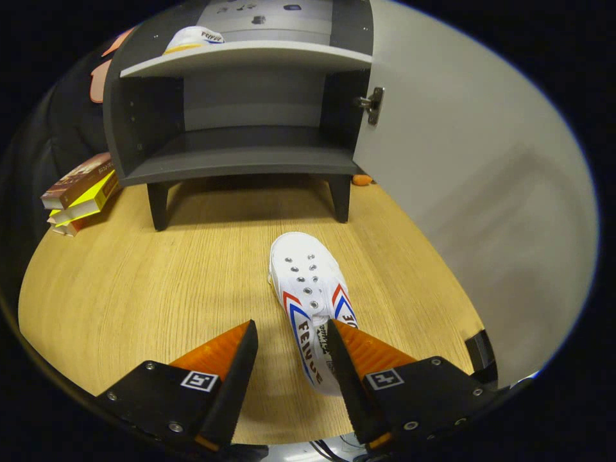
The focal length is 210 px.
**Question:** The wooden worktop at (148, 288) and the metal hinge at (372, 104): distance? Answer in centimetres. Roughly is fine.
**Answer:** 38 centimetres

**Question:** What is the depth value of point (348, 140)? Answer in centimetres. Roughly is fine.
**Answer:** 32 centimetres

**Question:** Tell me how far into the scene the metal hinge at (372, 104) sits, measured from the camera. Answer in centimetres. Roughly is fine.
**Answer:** 21 centimetres

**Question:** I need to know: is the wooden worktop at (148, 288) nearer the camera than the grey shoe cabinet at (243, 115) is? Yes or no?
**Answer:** yes

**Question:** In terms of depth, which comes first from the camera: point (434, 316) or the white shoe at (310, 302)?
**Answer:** the white shoe at (310, 302)

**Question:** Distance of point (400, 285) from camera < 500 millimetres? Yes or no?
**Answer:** yes

